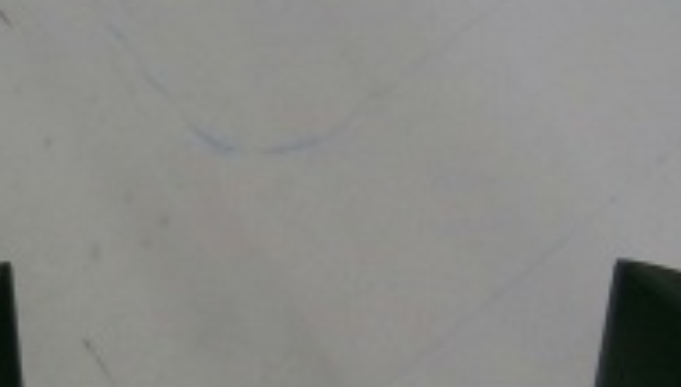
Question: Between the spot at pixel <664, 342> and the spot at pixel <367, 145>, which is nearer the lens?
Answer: The spot at pixel <664, 342>.

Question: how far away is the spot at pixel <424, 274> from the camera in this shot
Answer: 24.6 centimeters.

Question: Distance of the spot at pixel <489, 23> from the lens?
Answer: 26.6 centimeters.

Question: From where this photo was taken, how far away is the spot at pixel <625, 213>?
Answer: 26.5 centimeters.

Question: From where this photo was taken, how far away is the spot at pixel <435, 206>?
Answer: 25.1 centimeters.

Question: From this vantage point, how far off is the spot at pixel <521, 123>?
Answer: 26.2 centimeters.

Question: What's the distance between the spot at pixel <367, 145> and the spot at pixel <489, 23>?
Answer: 5.8 centimeters.

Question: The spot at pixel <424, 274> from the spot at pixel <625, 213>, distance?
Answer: 7.0 centimeters.

